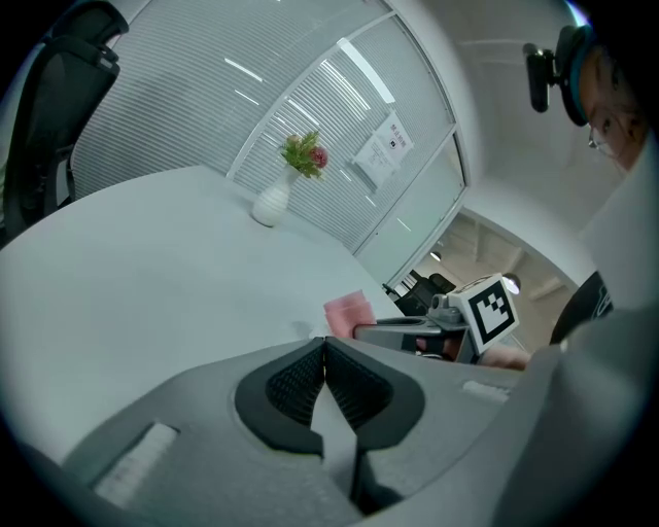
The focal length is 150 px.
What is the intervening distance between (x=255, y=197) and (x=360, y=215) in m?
0.82

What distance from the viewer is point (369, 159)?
96.3 cm

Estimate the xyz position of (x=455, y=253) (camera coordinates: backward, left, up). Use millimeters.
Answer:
(-3800, -3681, 209)

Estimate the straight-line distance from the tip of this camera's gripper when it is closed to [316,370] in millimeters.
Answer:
32

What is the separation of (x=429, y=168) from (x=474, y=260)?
3.70 m

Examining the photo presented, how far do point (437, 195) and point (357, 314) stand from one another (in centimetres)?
206.8

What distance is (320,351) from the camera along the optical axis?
0.10 metres

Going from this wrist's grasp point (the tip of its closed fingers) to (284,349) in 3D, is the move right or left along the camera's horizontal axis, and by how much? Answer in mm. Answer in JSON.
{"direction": "left", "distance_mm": 35}

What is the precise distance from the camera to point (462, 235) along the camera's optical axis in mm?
3559

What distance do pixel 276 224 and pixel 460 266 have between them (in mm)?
5005

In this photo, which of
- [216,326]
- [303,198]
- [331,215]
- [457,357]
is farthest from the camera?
[331,215]

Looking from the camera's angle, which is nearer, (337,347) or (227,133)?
(337,347)

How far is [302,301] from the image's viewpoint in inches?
11.20

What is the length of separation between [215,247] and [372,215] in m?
1.25

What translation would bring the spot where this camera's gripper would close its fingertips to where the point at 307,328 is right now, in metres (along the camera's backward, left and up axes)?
(-0.123, 0.043, -0.054)

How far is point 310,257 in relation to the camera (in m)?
0.51

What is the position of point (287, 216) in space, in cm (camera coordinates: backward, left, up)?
(-78.8, 21.9, 23.4)

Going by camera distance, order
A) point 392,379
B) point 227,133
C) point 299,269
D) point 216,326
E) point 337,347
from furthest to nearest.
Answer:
point 227,133
point 299,269
point 216,326
point 337,347
point 392,379

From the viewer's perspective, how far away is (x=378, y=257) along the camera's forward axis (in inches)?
68.33

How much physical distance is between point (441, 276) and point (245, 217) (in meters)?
2.09

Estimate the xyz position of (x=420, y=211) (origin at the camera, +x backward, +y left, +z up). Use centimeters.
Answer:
(-161.2, -106.2, 57.6)

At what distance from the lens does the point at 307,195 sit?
957 millimetres

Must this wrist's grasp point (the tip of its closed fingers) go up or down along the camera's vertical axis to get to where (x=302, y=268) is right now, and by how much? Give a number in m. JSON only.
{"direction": "up", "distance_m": 0.034}

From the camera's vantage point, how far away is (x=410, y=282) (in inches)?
84.43

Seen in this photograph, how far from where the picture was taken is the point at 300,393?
73 mm

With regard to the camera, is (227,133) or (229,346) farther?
(227,133)

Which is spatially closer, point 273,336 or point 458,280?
point 273,336
